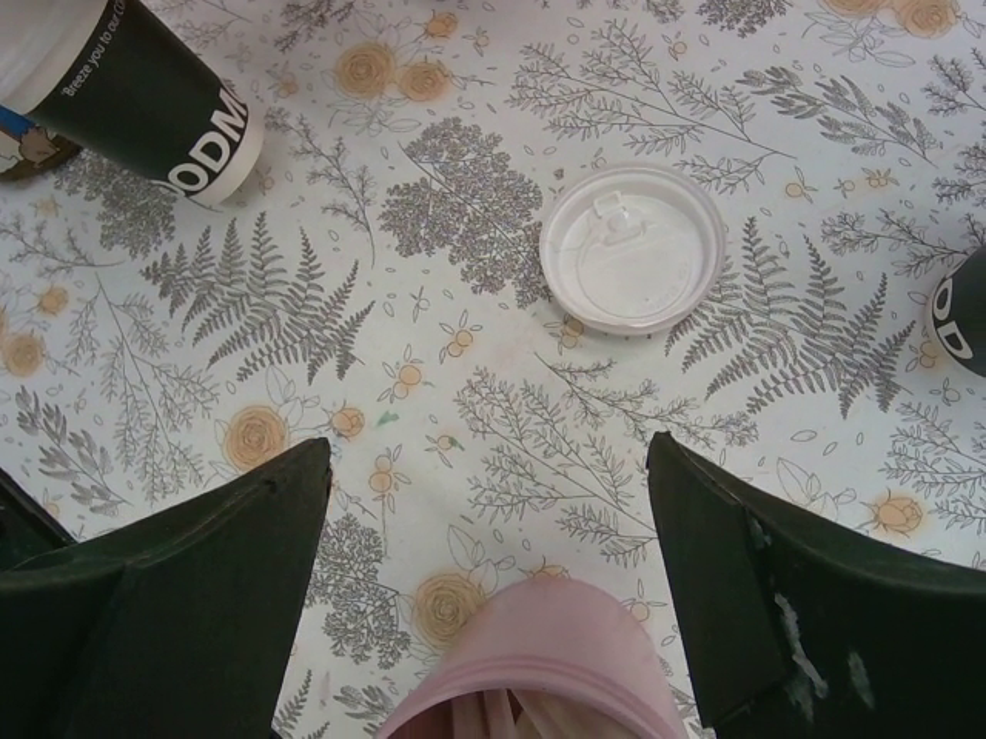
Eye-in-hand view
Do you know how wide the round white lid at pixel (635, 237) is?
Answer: Approximately 92mm.
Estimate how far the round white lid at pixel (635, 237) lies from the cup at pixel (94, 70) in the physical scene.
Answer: Approximately 266mm.
